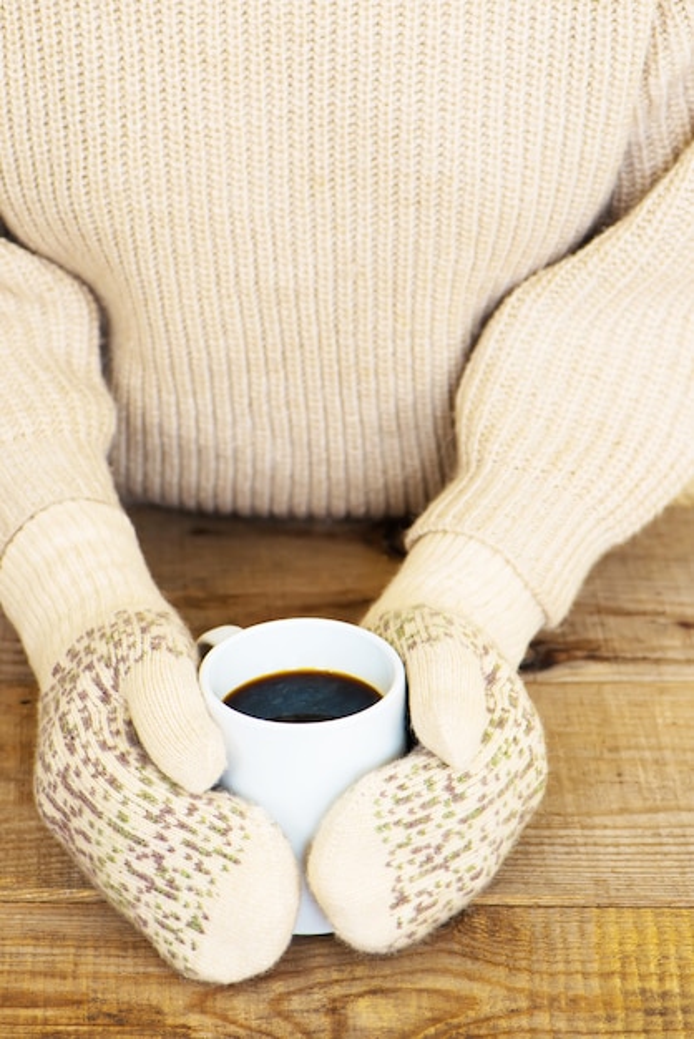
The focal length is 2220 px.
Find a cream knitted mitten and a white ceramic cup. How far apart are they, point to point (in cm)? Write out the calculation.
Cream knitted mitten: at (452, 762), depth ≈ 89.7 cm
White ceramic cup: at (303, 747), depth ≈ 88.1 cm
Offset across the image ≈ 6.0 cm
Depth offset = 89.7 − 88.1 = 1.6 cm
Distance = √(offset across the image² + depth offset²) = √(6.0² + 1.6²) = 6.2 cm
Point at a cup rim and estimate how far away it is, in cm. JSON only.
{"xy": [306, 724], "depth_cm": 87.6}
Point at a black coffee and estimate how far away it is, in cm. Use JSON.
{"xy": [303, 696], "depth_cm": 91.8}
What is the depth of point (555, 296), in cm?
106.9
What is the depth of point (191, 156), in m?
1.032
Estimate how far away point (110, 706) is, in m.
0.923
